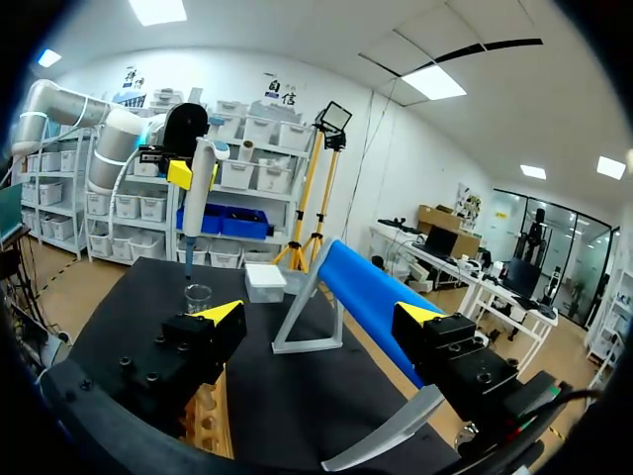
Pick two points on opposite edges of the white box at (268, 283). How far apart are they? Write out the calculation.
Real size: about 11.9 cm
Endpoints: (245, 283), (287, 283)
Apparent size = 287 - 245 = 42 px
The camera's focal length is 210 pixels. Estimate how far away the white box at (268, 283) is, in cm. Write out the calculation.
Distance from the camera = focal length * real size / apparent size = 210 * 11.9 / 42 = 59.5 cm
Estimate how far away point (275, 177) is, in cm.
174.8
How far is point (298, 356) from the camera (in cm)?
39.1
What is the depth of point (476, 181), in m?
3.76
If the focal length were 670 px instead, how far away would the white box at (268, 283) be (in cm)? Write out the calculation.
Distance from the camera = focal length * real size / apparent size = 670 * 11.9 / 42 = 189.8 cm
